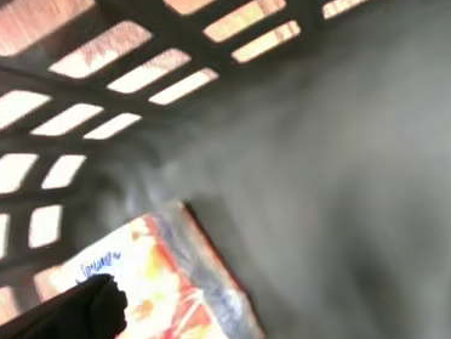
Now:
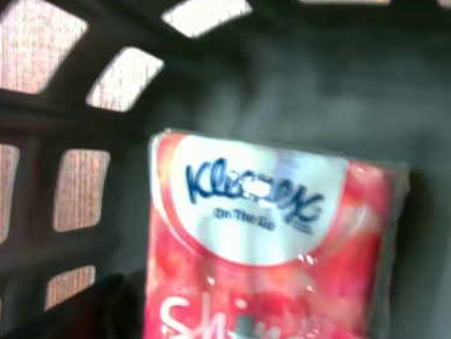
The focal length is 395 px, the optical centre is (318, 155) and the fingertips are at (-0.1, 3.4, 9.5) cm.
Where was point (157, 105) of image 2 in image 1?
[72, 226]
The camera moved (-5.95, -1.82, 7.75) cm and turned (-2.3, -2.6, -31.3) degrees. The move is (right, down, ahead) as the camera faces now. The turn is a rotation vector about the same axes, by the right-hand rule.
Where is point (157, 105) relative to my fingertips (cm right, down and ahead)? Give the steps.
Match in image 1: (72, 226)
Lens distortion: too large to triangulate
Depth by eye ≈ 10.1 cm
Right of the camera = (x − centre x) × depth ÷ focal length = (157 − 318) × 10.1 ÷ 395 = -4.1 cm
Down from the camera = (y − centre y) × depth ÷ focal length = (105 − 155) × 10.1 ÷ 395 = -1.3 cm
Offset = (right, down, depth) − fingertips = (-4.1, -1.3, 10.1) − (-0.1, 3.4, 9.5) = (-4.0, -4.7, 0.6) cm
Would the fingertips close on that exact spot? no
